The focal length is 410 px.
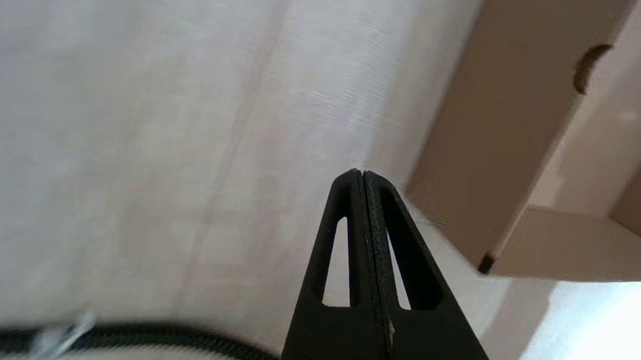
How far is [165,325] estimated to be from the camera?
1.189ft

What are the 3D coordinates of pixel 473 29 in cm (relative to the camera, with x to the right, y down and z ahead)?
(12.6, -12.4, 34.0)

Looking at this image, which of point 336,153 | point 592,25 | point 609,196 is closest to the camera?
point 592,25

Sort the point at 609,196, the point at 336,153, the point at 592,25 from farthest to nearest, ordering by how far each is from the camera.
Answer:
the point at 609,196, the point at 336,153, the point at 592,25

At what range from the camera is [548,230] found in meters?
0.41

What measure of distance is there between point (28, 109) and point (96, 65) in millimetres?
51

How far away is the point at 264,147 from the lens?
1.071ft

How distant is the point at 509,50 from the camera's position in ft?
0.99

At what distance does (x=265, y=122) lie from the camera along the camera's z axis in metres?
0.32

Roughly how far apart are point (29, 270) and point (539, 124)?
38.1 cm

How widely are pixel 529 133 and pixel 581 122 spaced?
0.19 meters

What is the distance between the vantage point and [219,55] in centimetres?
28.5

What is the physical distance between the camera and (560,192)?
1.507 feet

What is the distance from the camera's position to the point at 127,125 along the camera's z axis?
285 mm

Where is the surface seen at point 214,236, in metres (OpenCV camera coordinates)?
(-0.090, 0.048, 0.346)

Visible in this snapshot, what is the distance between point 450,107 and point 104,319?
0.35 meters

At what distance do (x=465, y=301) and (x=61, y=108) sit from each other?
47.2 cm

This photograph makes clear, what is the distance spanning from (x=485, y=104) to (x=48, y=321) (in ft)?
1.28

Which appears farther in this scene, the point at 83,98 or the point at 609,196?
the point at 609,196

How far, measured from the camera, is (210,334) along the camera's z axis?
370 millimetres

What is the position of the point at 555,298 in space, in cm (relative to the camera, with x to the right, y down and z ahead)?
(34.6, 17.5, 58.3)

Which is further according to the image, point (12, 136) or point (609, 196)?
point (609, 196)

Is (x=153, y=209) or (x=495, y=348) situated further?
(x=495, y=348)
